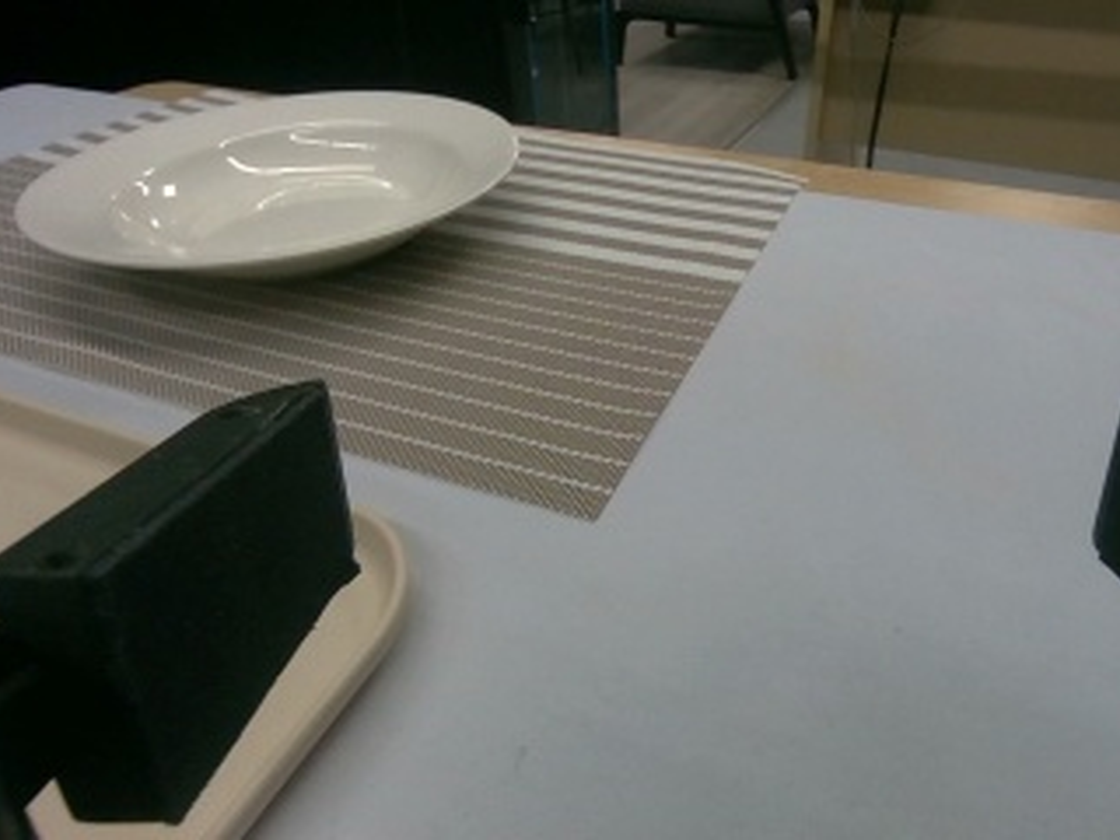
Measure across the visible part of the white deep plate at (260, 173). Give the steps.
True size: about 20.4 cm
Edges: (14, 208), (513, 167)
Apparent size = sqrt((513 - 14)^2 + (208 - 167)^2) = 501 px
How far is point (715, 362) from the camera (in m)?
0.285
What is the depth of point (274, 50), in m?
1.139
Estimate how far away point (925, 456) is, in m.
0.241
